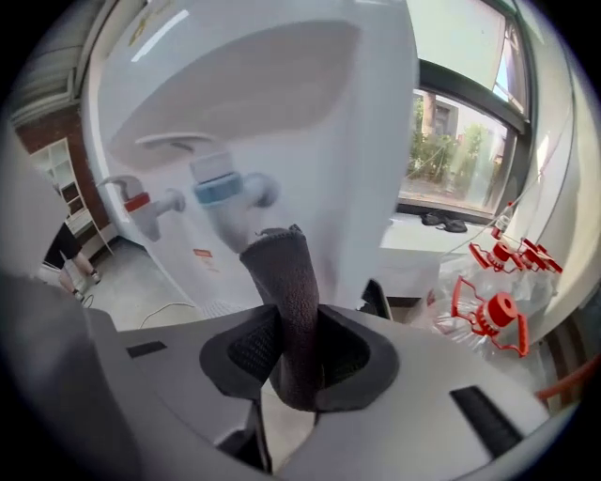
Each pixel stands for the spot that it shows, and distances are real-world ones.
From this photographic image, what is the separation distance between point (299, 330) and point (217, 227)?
8.6cm

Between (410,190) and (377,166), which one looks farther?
(410,190)

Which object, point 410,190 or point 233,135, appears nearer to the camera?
point 233,135

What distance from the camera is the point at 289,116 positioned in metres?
0.07

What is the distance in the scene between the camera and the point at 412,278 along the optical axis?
0.49 m

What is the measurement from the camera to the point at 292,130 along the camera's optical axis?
76 mm

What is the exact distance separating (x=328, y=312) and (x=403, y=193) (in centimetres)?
86.4

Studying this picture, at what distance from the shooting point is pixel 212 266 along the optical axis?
183 mm

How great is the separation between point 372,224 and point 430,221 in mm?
729

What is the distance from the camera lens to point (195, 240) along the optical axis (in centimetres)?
15.9

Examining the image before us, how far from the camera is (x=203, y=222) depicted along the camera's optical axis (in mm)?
141

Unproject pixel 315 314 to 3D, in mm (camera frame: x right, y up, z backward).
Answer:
(10, -55, -93)

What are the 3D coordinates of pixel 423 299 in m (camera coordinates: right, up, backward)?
(0.570, -0.293, -0.515)

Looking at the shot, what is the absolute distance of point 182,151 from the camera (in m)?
0.09

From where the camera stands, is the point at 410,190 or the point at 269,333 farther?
the point at 410,190

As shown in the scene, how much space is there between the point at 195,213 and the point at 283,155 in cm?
11.8

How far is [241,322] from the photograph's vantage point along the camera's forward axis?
71mm
